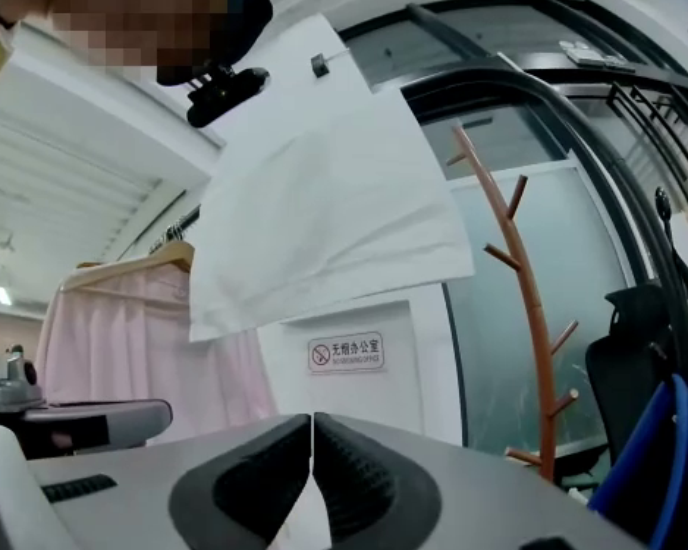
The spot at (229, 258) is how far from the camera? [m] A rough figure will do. 0.30 m
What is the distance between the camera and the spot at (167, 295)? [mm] 371 mm
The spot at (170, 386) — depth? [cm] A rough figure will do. 30 cm
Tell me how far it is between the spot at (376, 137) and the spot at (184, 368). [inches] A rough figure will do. 20 in
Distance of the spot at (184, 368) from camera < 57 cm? Yep
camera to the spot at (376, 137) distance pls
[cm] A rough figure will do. 26 cm
